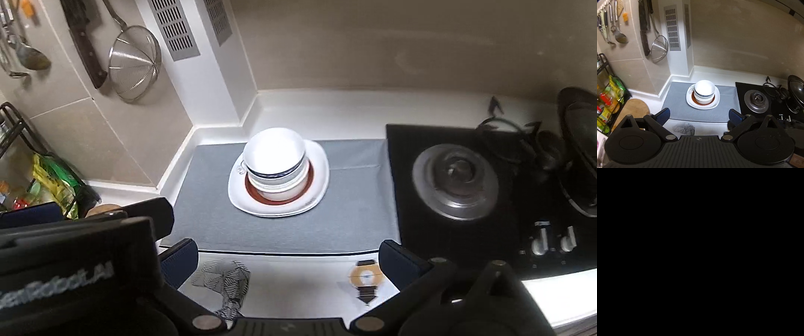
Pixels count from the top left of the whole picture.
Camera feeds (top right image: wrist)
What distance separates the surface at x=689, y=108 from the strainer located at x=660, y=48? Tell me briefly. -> About 39 cm.
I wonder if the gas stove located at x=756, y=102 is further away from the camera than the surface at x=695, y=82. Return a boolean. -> false
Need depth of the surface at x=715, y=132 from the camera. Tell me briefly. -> I'd estimate 47 cm.
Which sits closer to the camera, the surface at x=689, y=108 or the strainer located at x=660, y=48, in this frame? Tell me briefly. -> The strainer located at x=660, y=48 is nearer.
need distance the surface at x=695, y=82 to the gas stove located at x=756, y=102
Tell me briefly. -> They're about 48 cm apart.
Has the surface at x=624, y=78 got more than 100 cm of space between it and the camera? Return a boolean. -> false
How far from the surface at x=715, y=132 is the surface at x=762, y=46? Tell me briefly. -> I'd say 68 cm.
